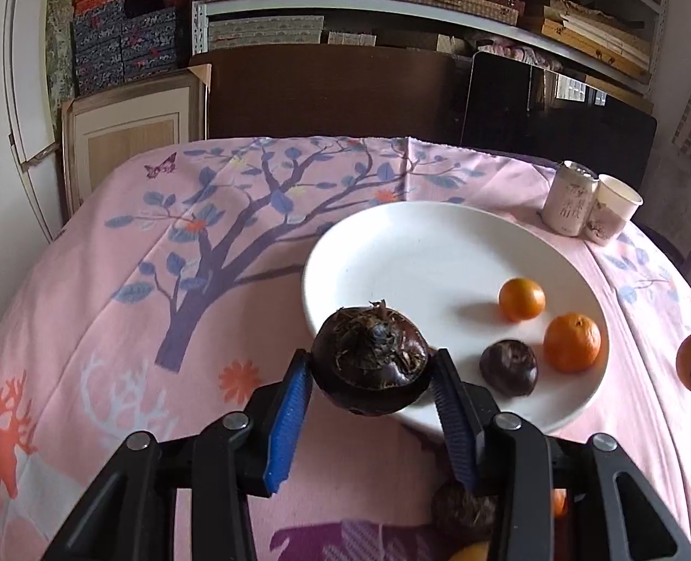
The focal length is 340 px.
How much further from the camera does the point at (173, 169) appear to be than the point at (324, 418)? Measure in centimetres. A rough figure will do. Answer in a sentence.

The gap is 25 centimetres.

Which one is closer up, the point at (559, 272) or the point at (340, 327)? Tell me briefly.

The point at (340, 327).

Could you estimate how far the point at (628, 369) is from the camera? Measure in centimetres. A rough figure will do. Tell me briefly.

22 centimetres, roughly.

Can you tell me which is farther away, the point at (376, 313) or the point at (163, 346)? Answer in a sentence.

The point at (163, 346), it's more distant.

Say how far the point at (324, 418) is from the point at (163, 346). Measure in centimetres. A rough figure will do. Tell me briefly.

Somewhere around 13 centimetres.

